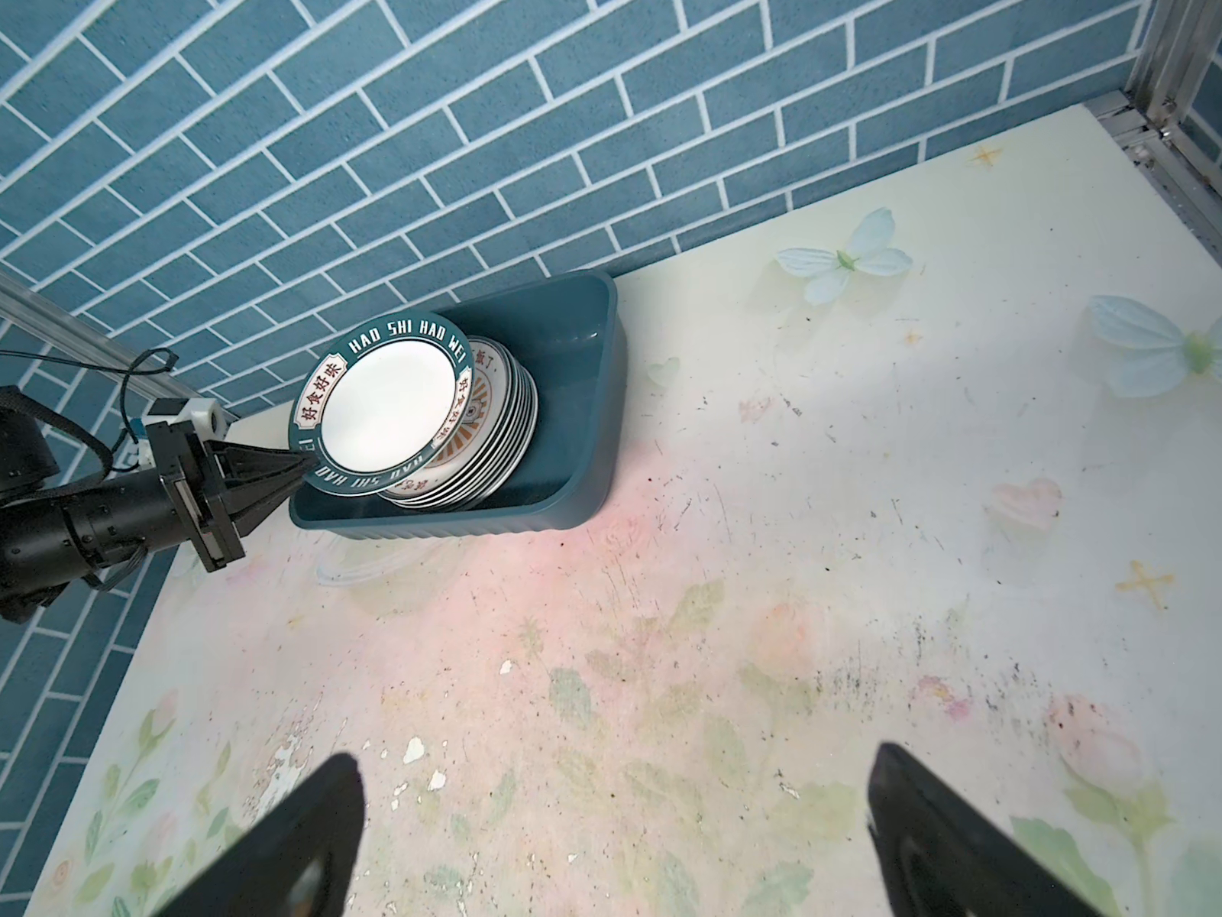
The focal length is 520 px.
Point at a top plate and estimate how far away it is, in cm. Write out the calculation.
Position in the image: (383, 399)
Edges: (315, 486), (448, 321)
Apparent span = sqrt((448 - 315)^2 + (486 - 321)^2) = 212 px
True span: about 18.0 cm
Depth = focal length * true span / apparent span = 520 * 18.0 / 212 = 44.2 cm
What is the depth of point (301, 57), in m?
0.45
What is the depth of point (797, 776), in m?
0.32
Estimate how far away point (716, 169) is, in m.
0.52
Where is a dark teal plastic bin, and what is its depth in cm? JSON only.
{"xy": [551, 319], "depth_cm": 55.4}
